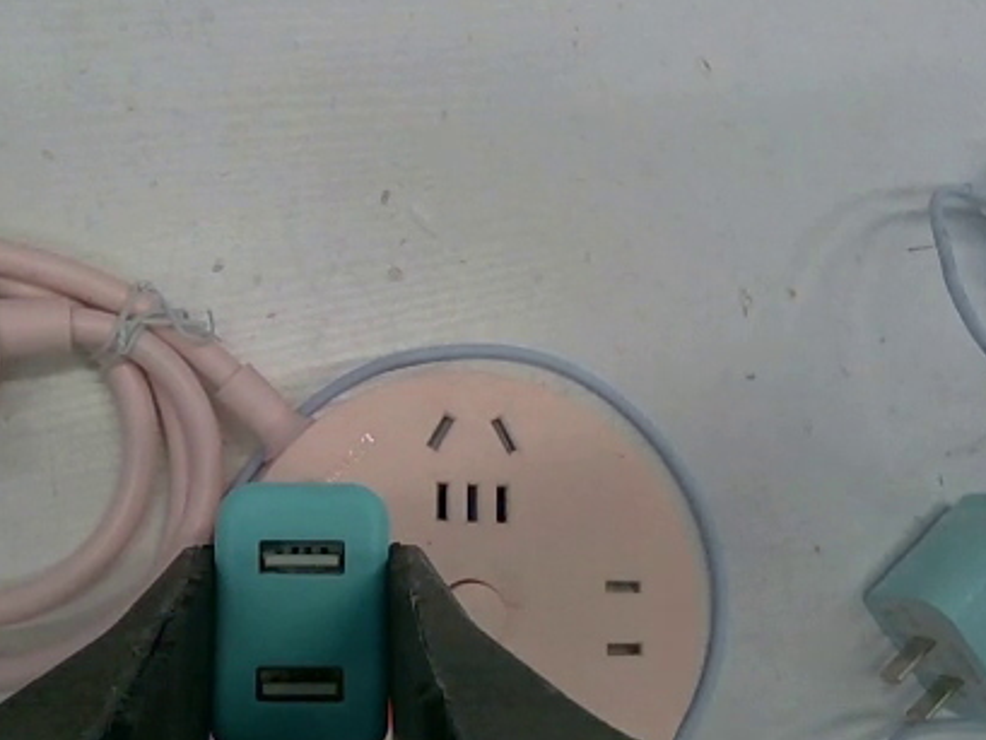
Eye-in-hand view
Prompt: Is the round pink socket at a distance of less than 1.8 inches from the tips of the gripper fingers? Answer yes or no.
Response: no

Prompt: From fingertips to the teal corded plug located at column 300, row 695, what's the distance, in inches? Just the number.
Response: 0.9

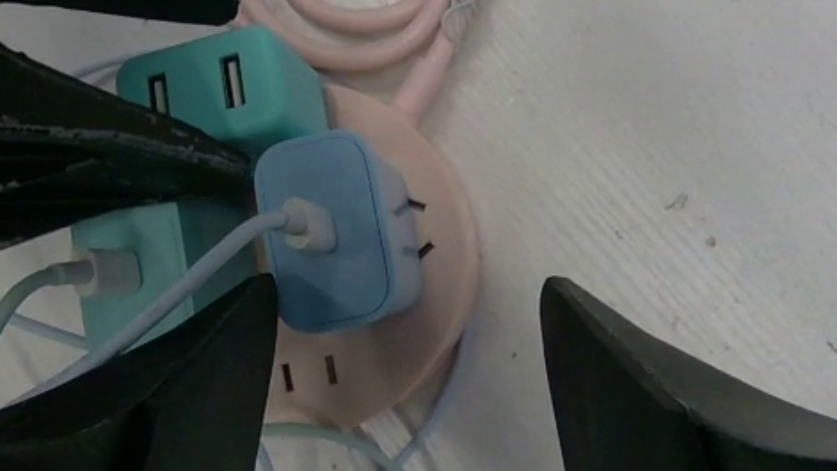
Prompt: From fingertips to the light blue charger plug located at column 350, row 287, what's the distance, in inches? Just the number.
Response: 0.5

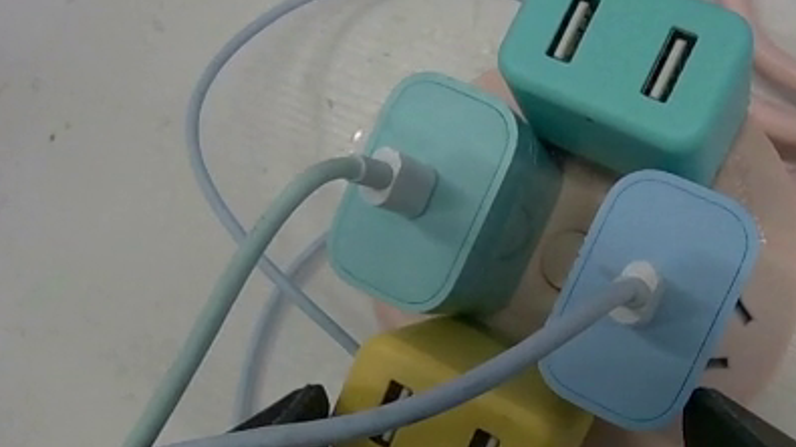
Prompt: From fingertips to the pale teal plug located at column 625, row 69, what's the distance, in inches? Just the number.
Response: 2.5

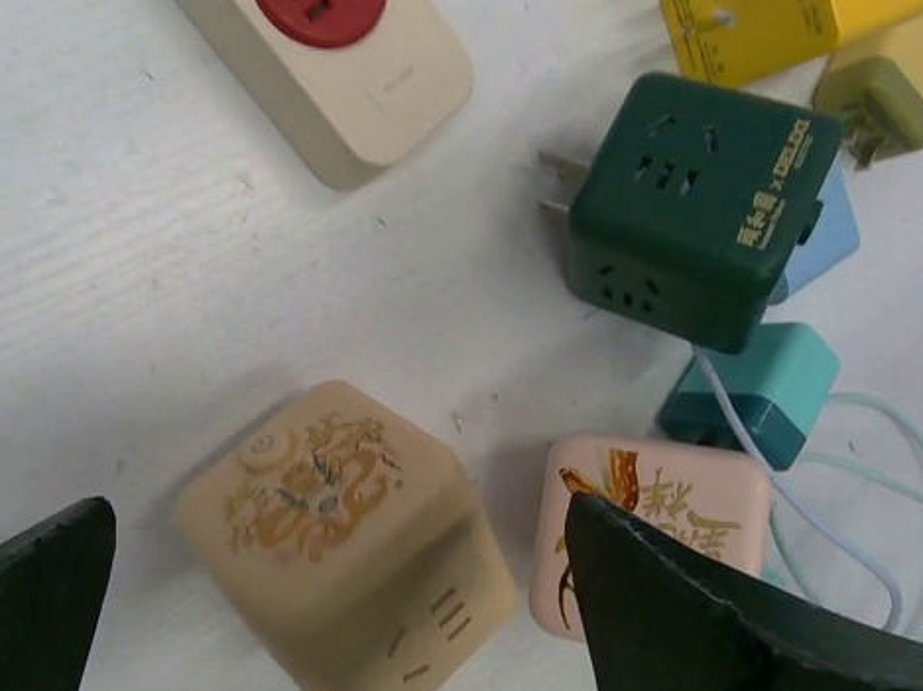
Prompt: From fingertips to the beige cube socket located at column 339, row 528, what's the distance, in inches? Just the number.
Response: 0.5

